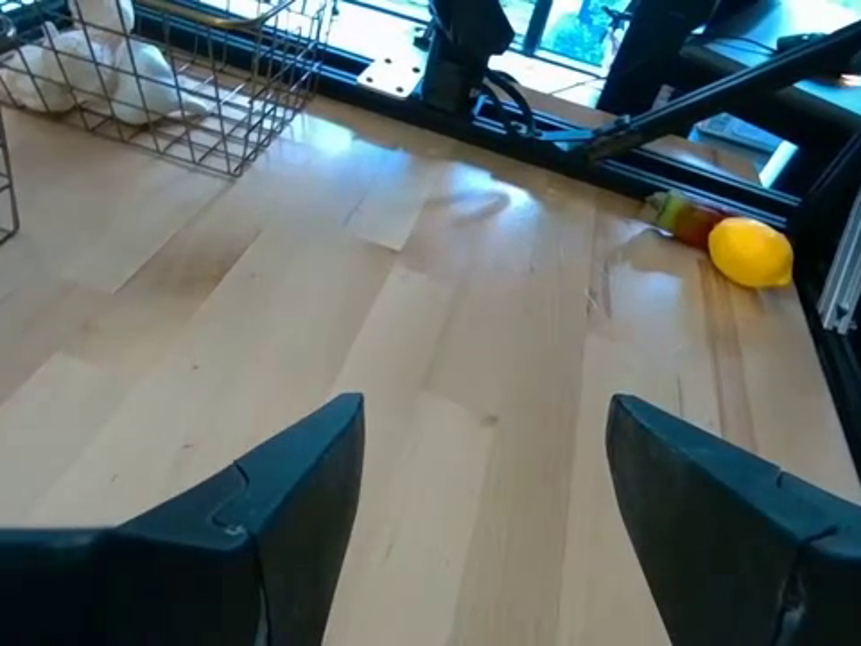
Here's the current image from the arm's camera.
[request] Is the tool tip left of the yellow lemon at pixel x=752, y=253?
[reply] yes
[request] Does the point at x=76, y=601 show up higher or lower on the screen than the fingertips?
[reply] lower
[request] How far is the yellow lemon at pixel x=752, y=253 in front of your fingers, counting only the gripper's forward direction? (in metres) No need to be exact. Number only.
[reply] 0.36
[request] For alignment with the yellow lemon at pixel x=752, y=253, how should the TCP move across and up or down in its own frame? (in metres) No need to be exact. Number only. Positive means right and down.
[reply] (0.25, 0.05)
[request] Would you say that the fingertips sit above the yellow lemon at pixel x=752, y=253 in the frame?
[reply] no
